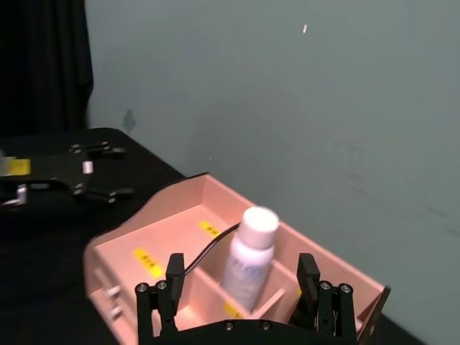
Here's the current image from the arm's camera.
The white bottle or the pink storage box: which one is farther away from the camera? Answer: The pink storage box.
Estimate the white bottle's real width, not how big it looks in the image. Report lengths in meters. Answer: 0.039 m.
